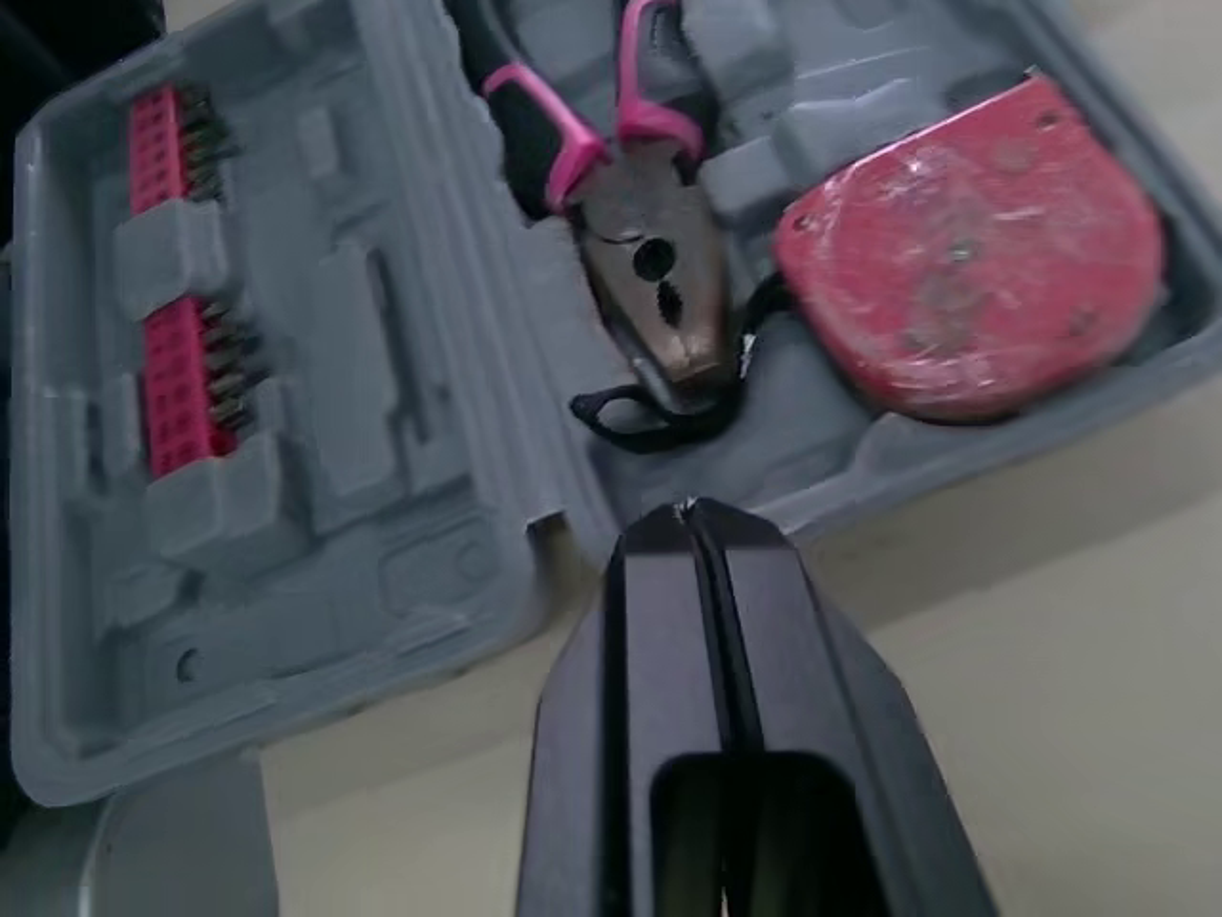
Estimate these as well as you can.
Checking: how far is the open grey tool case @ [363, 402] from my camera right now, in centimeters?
~16.3 centimeters

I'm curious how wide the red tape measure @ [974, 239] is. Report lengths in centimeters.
~5.4 centimeters

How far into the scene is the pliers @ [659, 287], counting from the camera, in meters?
~0.149 meters

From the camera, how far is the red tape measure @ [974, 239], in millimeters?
~123 millimeters

